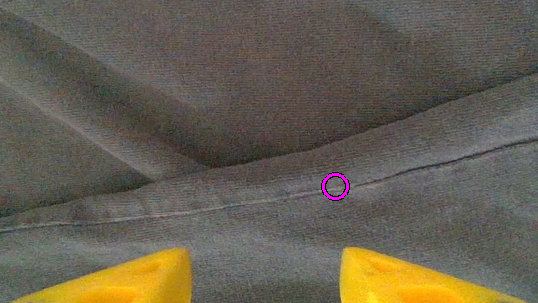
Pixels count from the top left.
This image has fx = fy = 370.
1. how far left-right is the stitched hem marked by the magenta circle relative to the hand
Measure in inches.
right by 1.0in
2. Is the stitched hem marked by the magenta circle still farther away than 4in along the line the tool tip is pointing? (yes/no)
no
